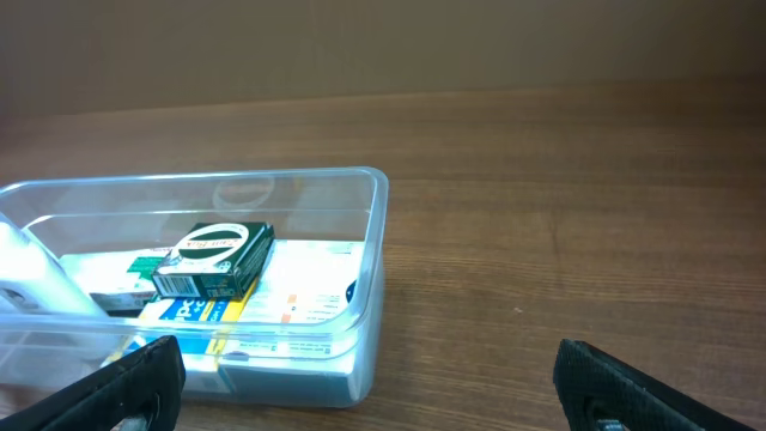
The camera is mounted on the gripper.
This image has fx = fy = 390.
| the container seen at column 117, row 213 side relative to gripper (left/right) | left |
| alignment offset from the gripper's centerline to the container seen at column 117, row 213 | 219 mm to the left, then 62 mm down |
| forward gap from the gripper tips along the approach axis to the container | 219 mm |
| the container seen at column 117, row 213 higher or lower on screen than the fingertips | higher |
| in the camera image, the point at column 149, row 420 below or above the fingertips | below |
